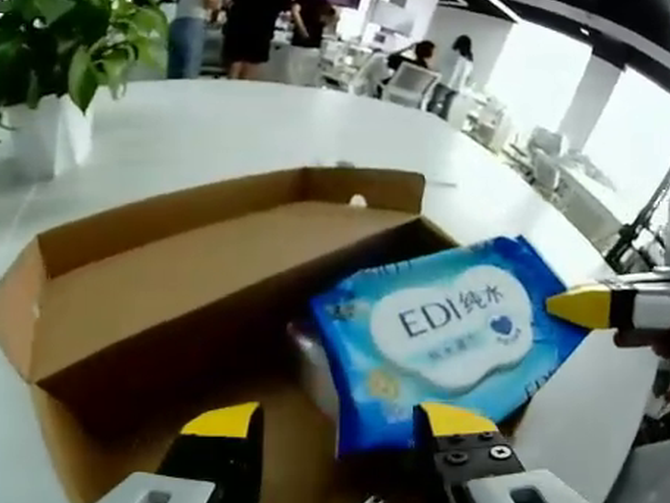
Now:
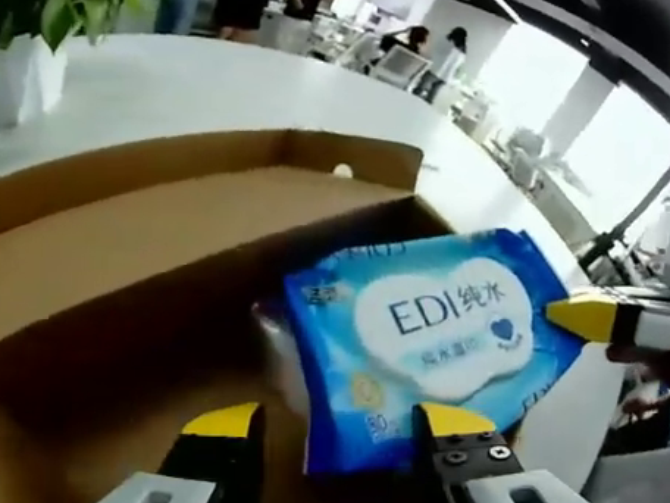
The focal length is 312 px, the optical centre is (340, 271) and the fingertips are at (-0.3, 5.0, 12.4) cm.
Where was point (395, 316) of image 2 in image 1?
[405, 323]
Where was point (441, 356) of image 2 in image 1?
[446, 352]
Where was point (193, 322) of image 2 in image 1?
[236, 341]
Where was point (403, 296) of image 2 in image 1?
[411, 305]
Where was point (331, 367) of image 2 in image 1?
[352, 367]
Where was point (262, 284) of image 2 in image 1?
[294, 307]
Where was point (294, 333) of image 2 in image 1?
[323, 344]
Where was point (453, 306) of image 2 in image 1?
[455, 310]
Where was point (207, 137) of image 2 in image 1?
[232, 183]
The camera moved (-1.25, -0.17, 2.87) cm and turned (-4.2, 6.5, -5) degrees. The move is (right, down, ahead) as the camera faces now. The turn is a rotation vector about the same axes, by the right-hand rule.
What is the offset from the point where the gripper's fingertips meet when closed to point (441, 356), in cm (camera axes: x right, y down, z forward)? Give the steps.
In image 1: (446, 352)
Lens distortion: small
Corrected for the turn = (446, 352) rotated by (4.2, -6.5, 5) degrees = (400, 333)
Disparity in x = 400 − 441 = -41 px
Pixels from centre = 400 − 340 = 60 px
Depth = (focal length × move right − pixels from centre × move ahead) ÷ disparity = (312 × (-1.25) − 60 × 2.87) ÷ (-41) = (-390 − 172.2) ÷ (-41) = -562.2 ÷ (-41) = 13.7 cm
Right of the camera ≈ 4.7 cm
Down from the camera ≈ 4.0 cm
Offset = (right, down, depth) − fingertips = (4.7, 4.0, 13.7) − (-0.3, 5.0, 12.4) = (5.0, -1.0, 1.3) cm
Would the fingertips close on that exact spot? maybe
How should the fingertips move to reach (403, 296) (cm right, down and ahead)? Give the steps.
In image 1: (411, 305)
Lens distortion: small
Corrected for the turn = (411, 305) rotated by (4.2, -6.5, 5) degrees = (372, 286)
Disparity in x = 372 − 403 = -31 px
Pixels from centre = 372 − 340 = 32 px
Depth = (focal length × move right − pixels from centre × move ahead) ÷ disparity = (312 × (-1.25) − 32 × 2.87) ÷ (-31) = (-390 − 91.84) ÷ (-31) = -481.84 ÷ (-31) = 15.5 cm
Right of the camera = (x − centre x) × depth ÷ focal length = (403 − 340) × 15.5 ÷ 312 = 3.1 cm
Down from the camera = (y − centre y) × depth ÷ focal length = (296 − 271) × 15.5 ÷ 312 = 1.2 cm
Offset = (right, down, depth) − fingertips = (3.1, 1.2, 15.5) − (-0.3, 5.0, 12.4) = (3.4, -3.8, 3.1) cm
Would the fingertips close on that exact spot? no
